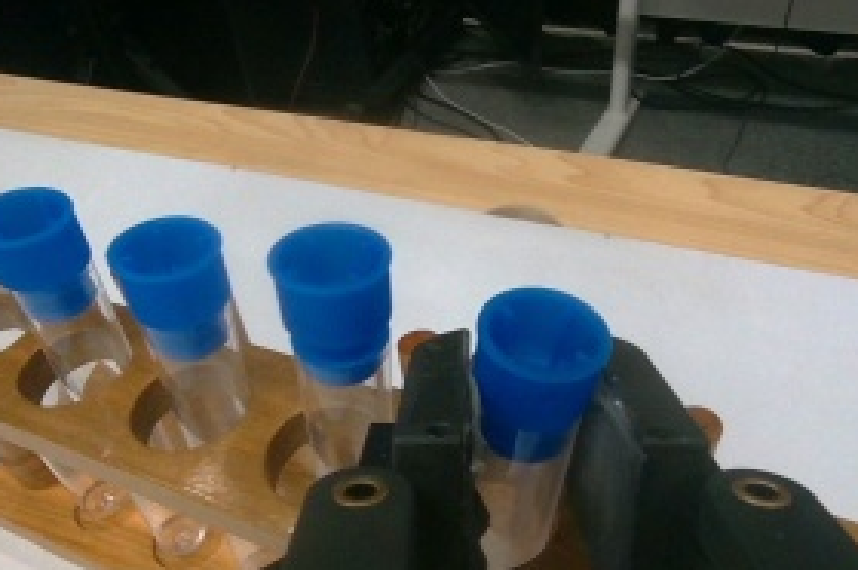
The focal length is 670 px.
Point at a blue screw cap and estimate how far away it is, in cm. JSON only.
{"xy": [167, 255], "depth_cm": 10.2}
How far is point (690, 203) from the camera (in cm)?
33.9
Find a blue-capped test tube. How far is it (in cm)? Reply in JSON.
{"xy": [26, 231], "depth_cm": 11.0}
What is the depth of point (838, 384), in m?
0.228
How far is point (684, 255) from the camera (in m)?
0.281
